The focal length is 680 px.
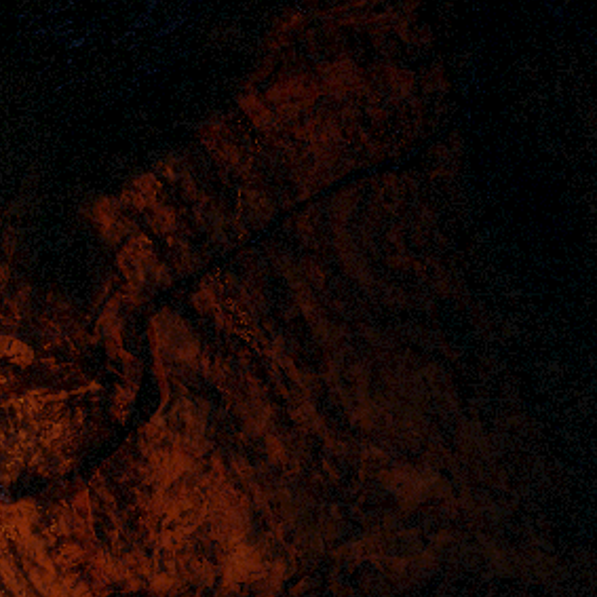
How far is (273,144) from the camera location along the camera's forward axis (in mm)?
3076

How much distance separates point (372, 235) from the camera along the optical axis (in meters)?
3.24

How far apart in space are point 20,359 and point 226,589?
54.7 inches

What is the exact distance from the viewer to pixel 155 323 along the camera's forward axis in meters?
3.09

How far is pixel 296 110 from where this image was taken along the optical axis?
9.74 feet

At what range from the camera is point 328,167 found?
3136mm

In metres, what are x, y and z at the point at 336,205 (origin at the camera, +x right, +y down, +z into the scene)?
(0.16, -0.41, 3.22)

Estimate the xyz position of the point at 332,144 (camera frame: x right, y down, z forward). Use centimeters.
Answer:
(13, -65, 306)

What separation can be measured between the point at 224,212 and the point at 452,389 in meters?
1.33

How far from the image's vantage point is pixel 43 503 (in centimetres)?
277

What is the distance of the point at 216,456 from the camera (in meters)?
2.98

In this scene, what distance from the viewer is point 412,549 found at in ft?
9.99

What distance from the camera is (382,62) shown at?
277 centimetres

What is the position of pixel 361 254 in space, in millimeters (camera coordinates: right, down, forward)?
(278, -192, 3248)

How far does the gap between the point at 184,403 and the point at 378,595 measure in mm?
1260

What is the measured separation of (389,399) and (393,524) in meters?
0.57
